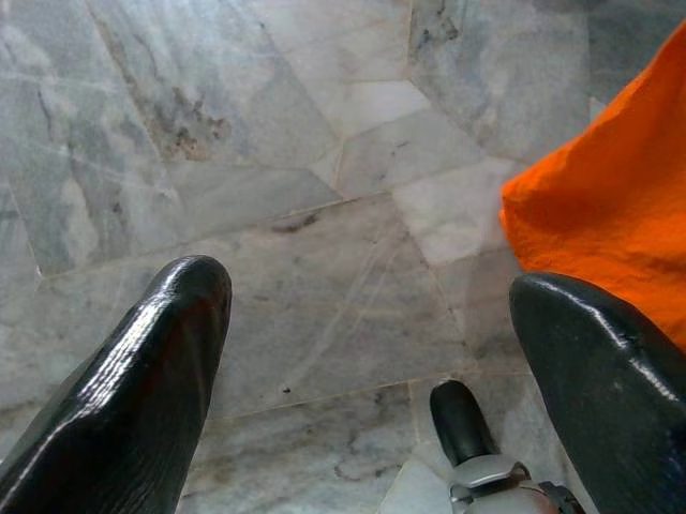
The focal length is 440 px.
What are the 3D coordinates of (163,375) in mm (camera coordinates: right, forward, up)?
(-27, 65, -18)

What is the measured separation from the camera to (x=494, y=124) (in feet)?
2.432

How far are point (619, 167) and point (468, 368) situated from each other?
1.127 ft

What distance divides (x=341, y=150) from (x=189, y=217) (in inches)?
12.00

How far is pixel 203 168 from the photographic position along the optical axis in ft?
2.679

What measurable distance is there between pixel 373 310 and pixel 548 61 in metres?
0.533

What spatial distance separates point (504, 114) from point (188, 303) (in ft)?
2.544

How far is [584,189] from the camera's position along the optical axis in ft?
1.715

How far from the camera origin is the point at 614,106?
0.464 m

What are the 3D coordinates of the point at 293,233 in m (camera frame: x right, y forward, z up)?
(-0.089, 0.752, 0.037)

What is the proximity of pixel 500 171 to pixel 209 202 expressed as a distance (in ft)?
1.689

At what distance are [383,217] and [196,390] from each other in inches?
26.23

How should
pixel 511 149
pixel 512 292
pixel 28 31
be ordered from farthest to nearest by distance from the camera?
pixel 28 31 > pixel 511 149 > pixel 512 292

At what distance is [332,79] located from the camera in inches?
32.18

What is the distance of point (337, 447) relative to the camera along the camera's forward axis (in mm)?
659

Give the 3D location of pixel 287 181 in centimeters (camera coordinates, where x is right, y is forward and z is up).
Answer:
(-10.2, 77.9, 13.3)

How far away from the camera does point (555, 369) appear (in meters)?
0.085

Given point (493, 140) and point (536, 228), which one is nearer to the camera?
point (536, 228)

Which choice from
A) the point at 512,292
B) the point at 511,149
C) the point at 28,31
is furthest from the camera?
the point at 28,31

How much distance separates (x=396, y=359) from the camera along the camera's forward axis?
0.675 meters

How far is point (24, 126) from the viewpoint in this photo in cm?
92.3

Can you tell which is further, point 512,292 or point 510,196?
point 510,196

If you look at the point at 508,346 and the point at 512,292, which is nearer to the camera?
the point at 512,292
